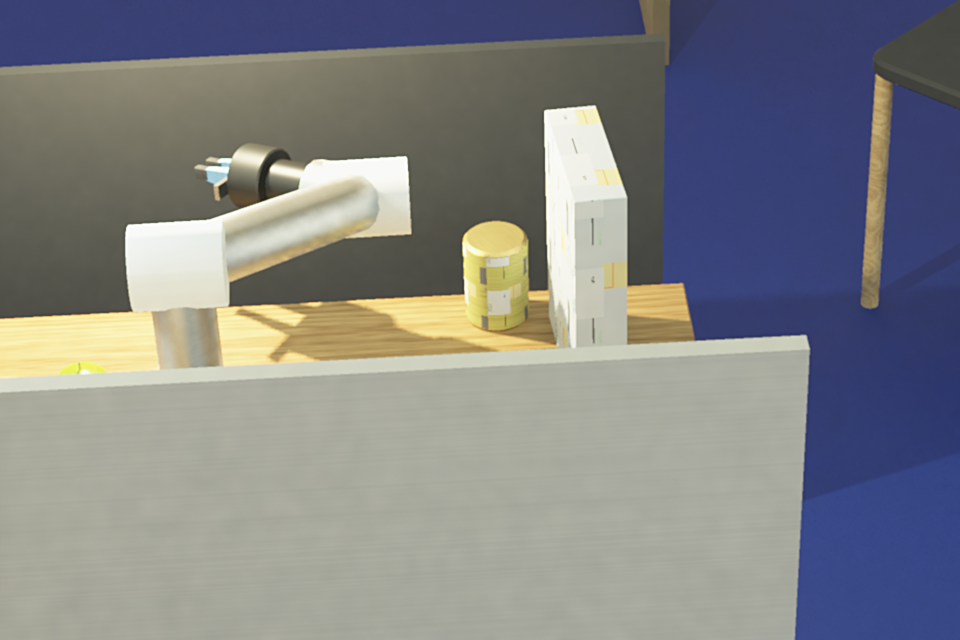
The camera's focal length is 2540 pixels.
> From the viewpoint of this shot, is the can at 496,276 under 180 centimetres away?
(1) No
(2) Yes
1
> How long would a straight line from pixel 561,301 to the can at 496,276 be?
(1) 10 centimetres
(2) 7 centimetres
(3) 5 centimetres
1
> Where along the depth axis is the box at 585,232, counting from the camera?
(1) 565 centimetres
(2) 269 centimetres
(3) 1188 centimetres
2
> Give the 3D distance separating pixel 484,214 and the box at 585,232.
(1) 135 centimetres
(2) 276 centimetres
(3) 33 centimetres
(4) 66 centimetres
4
> quick check: pixel 500,233 or pixel 889,282 closer to cam?
(1) pixel 500,233
(2) pixel 889,282
1
